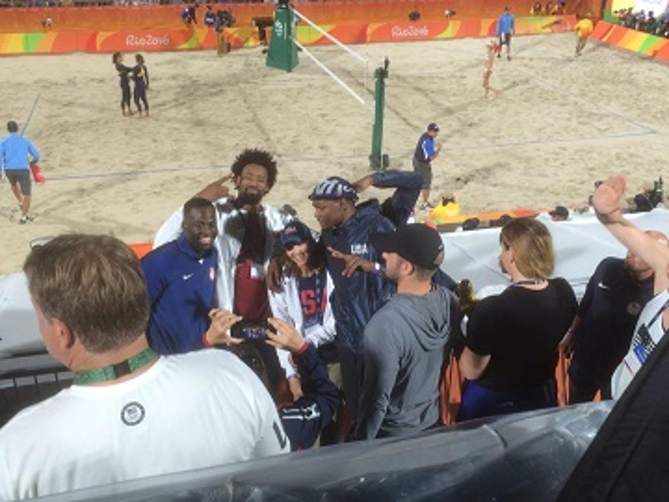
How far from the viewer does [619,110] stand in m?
18.7

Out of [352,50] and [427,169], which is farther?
[352,50]

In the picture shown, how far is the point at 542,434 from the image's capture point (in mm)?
1580

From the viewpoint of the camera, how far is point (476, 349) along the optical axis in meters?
3.40

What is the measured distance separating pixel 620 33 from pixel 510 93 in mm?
8099

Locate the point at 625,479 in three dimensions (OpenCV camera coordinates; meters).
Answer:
(0.43, 0.34, 1.11)

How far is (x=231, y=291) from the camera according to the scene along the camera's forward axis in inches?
181

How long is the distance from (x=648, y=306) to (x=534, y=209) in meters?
9.84

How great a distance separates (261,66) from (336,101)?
4289mm

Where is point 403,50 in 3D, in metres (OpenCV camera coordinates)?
(2.27, -6.58, 24.75)

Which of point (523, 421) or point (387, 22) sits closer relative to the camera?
point (523, 421)

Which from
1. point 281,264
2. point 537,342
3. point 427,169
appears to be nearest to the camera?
point 537,342

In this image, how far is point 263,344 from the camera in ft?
14.0

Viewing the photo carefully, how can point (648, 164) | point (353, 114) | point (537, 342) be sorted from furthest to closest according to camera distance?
1. point (353, 114)
2. point (648, 164)
3. point (537, 342)

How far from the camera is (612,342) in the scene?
3859 millimetres

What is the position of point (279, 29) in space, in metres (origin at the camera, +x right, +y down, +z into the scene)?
(-1.54, -6.21, 21.17)

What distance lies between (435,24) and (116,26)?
1089 cm

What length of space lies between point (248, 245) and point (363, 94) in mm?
15457

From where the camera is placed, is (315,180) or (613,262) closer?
(613,262)

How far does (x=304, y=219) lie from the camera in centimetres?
1216

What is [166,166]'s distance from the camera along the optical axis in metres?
14.7

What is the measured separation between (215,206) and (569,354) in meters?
2.32

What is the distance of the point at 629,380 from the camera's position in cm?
297
